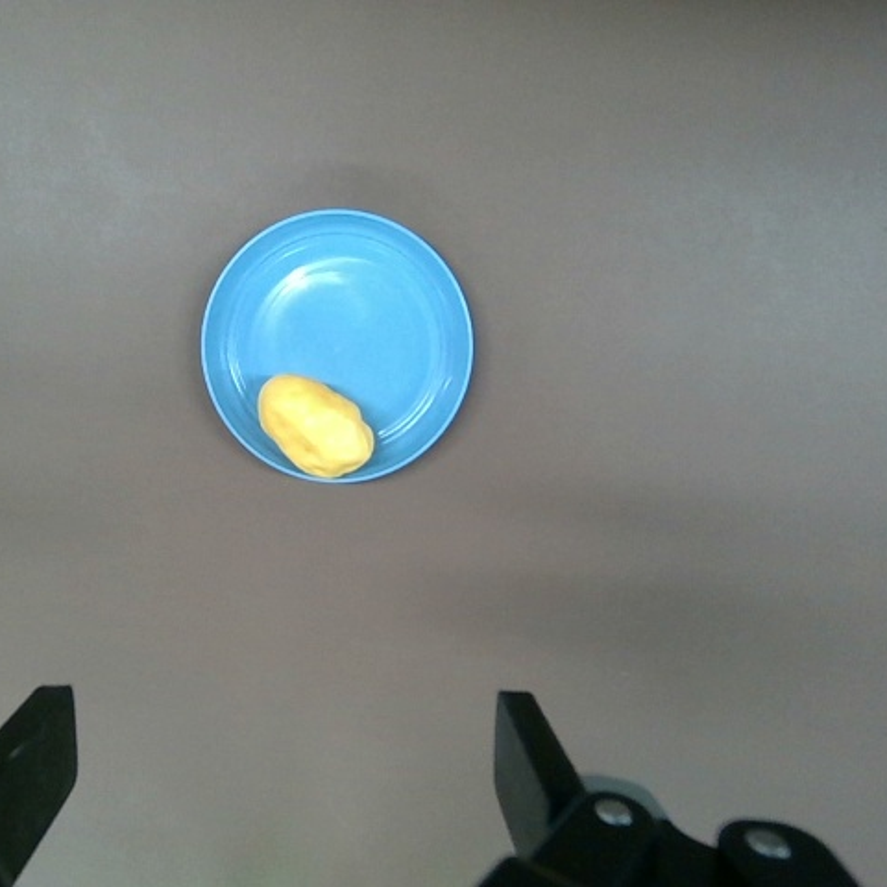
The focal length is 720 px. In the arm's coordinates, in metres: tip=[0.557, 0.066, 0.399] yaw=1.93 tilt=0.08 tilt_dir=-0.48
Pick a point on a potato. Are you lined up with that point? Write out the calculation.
Potato: at (313, 425)
Where the gripper would land: (349, 446)
Error right in the image ≈ -0.024 m
Error up in the image ≈ 0.015 m
Image right, in the arm's axes = (cos(yaw), sin(yaw)) = (cos(1.93), sin(1.93)) = (-0.352, 0.936)
Image up, in the arm's axes = (-sin(yaw), cos(yaw)) = (-0.936, -0.352)
Move = error right * image right + error up * image up = -0.024 * (-0.352, 0.936) + 0.015 * (-0.936, -0.352) = (-0.006, -0.028) m
Target = tip + move = (0.557, 0.066) + (-0.006, -0.028) = (0.551, 0.038) m
Length of the move = sqrt((-0.006)^2 + (-0.028)^2) = 0.029 m
Lined up (within 0.02 m)? 0.029 >= 0.02, so no
